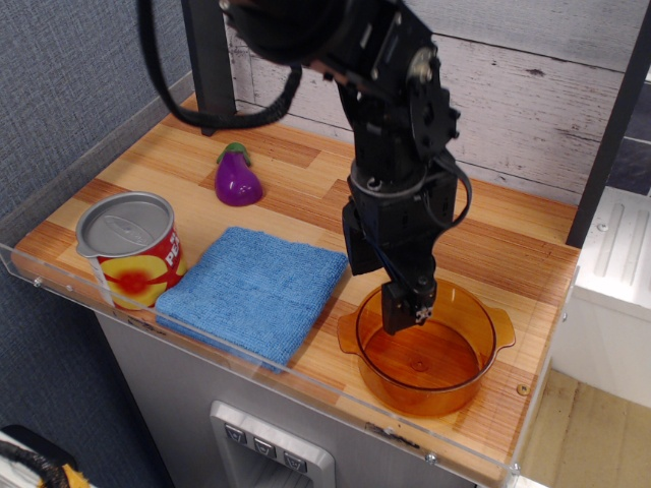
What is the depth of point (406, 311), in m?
0.354
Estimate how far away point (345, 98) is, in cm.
29.9
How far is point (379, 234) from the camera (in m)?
0.340
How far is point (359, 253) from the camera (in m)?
0.408
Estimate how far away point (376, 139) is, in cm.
30.0
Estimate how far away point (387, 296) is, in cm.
35.1
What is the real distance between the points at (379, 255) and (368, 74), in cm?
15.1
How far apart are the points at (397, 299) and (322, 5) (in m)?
0.184
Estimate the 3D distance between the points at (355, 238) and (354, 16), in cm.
20.6
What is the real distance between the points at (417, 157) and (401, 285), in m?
0.077
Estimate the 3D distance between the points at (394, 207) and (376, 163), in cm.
2.9
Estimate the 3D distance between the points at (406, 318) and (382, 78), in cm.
17.2
